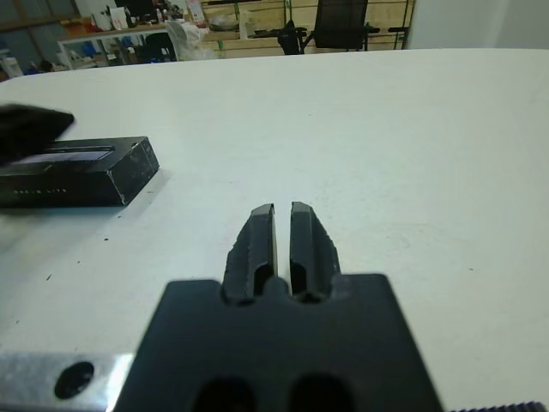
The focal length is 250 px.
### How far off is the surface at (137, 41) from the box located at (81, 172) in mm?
The Euclidean distance from the box located at (81, 172) to the surface at (137, 41) measures 4448 millimeters.

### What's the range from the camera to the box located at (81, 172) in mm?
The box located at (81, 172) sits 158 millimeters from the camera.

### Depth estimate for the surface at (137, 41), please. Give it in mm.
The distance between the lens and the surface at (137, 41) is 3413 millimeters.

